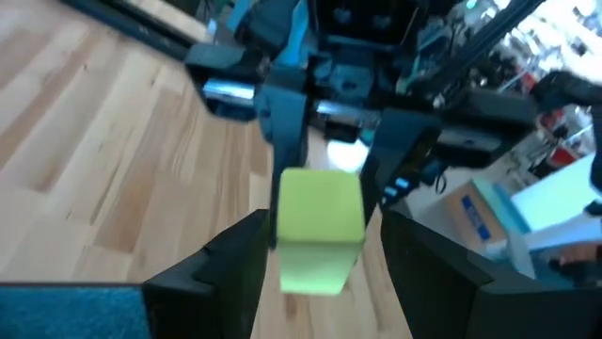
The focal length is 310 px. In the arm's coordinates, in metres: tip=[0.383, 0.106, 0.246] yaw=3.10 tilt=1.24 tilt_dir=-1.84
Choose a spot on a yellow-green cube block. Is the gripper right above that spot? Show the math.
Yellow-green cube block: pixel (321, 225)
Spot straight below the gripper: (331, 225)
Error right in the picture: about -0.005 m
Error up in the picture: about -0.002 m
Picture right, in the arm's axes = (cos(yaw), sin(yaw)) = (cos(3.10), sin(3.10)) = (-0.999, 0.042)
Picture up, in the arm's axes = (-sin(yaw), cos(yaw)) = (-0.042, -0.999)
Move = error right * picture right + error up * picture up = -0.005 * (-0.999, 0.042) + (-0.002) * (-0.042, -0.999) = (0.005, 0.002) m
Target = tip + move = (0.383, 0.106) + (0.005, 0.002) = (0.388, 0.108) m
Length of the move = sqrt(0.005^2 + 0.002^2) = 0.005 m
Lined up (within 0.02 m)? 0.005 < 0.02, so yes
